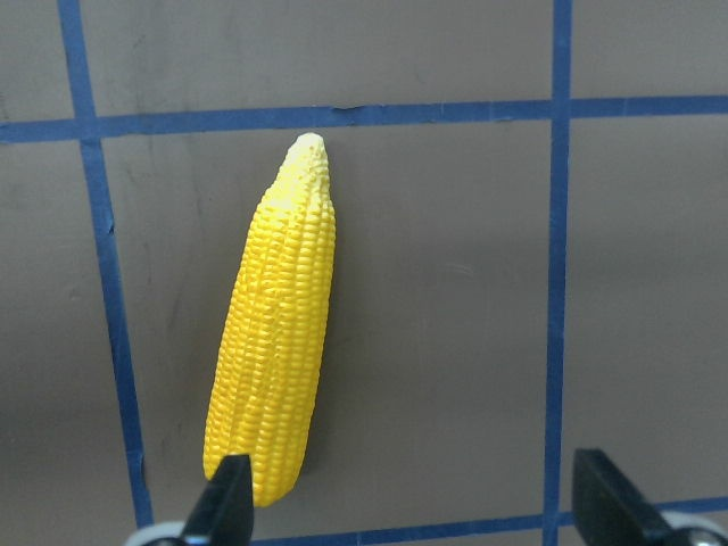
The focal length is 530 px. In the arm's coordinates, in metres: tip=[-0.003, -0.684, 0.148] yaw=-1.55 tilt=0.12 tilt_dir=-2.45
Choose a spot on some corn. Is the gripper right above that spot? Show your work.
Corn: at (271, 346)
Spot straight below the gripper: (369, 326)
Offset right in the image ≈ -0.050 m
Offset up in the image ≈ 0.005 m (measured parallel to the ground, though from here the point appears below the landing spot)
Image right, in the arm's axes = (cos(yaw), sin(yaw)) = (cos(-1.55), sin(-1.55)) = (0.021, -1.000)
Image up, in the arm's axes = (-sin(yaw), cos(yaw)) = (1.000, 0.021)
Move = offset right × image right + offset up × image up = -0.050 × (0.021, -1.000) + 0.005 × (1.000, 0.021) = (0.004, 0.050) m
Goal = tip + move = (-0.003, -0.684) + (0.004, 0.050) = (0.001, -0.634) m
Length of the move = √(0.004² + 0.050²) = 0.050 m
Lined up (within 0.02 m)? 0.050 ≥ 0.02, so no
